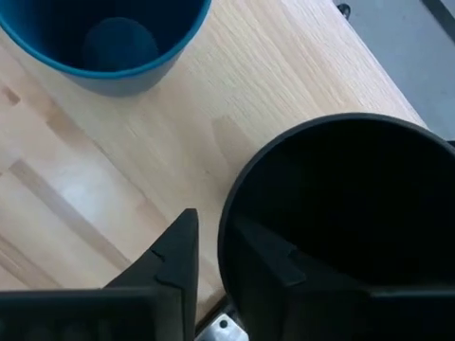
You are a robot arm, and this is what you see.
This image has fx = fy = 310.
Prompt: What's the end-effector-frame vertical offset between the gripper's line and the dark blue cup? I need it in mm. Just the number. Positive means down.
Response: -63

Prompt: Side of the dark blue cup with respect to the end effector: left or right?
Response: left

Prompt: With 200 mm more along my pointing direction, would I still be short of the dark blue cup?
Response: no

